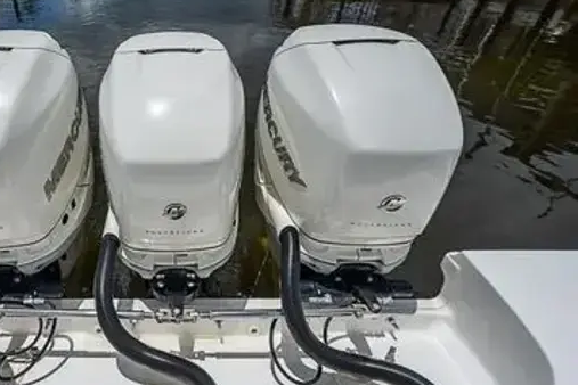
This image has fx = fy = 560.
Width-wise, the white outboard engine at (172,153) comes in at 0.50 meters.
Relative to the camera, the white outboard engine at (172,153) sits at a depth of 1.88 meters.
